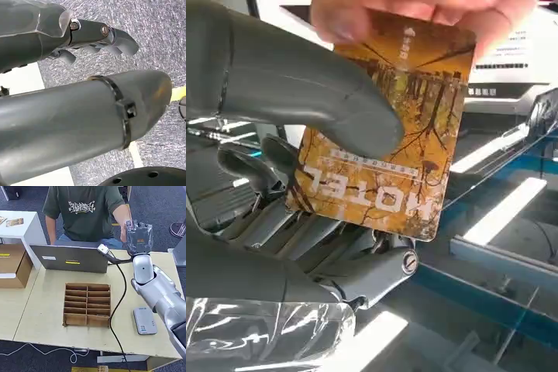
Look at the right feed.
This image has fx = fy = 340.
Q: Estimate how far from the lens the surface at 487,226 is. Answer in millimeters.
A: 2638 mm
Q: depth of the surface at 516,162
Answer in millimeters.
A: 4075 mm
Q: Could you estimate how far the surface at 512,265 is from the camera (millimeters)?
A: 2202 mm
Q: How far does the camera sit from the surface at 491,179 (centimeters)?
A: 371.3 cm
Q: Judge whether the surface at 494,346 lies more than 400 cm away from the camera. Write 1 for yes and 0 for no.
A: 0
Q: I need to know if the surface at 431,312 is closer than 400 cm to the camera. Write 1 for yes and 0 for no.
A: 1
